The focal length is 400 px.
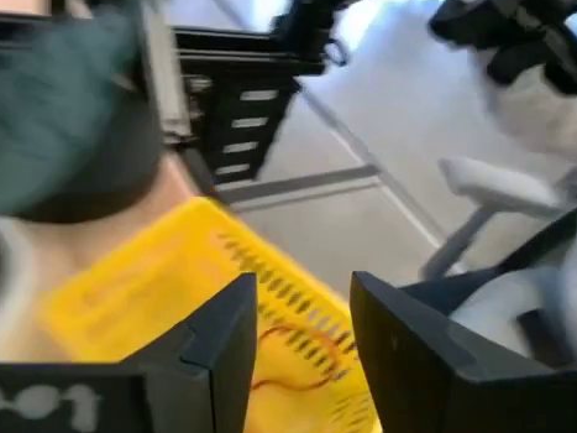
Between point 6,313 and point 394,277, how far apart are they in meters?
1.490

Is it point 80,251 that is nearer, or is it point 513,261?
point 80,251

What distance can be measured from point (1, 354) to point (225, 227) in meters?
0.123

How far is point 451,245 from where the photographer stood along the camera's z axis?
33.26 inches

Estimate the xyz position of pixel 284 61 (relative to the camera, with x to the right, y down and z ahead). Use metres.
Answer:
(-0.005, -0.198, 0.514)

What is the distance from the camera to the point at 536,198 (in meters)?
0.780

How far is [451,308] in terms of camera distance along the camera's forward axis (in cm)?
68.9

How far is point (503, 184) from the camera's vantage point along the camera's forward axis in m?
0.771

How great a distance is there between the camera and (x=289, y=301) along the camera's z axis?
0.772ft

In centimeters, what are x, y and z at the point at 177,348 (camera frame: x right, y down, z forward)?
(-1.8, 2.1, 6.4)

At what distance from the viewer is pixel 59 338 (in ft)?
0.518

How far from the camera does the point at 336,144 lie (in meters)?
2.073

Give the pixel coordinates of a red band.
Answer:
[299,358]

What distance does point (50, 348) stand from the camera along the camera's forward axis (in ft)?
0.671

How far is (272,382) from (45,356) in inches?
4.86

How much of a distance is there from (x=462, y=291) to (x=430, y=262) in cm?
14.9

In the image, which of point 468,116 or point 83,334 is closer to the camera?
point 83,334

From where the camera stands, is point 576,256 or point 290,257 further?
point 290,257
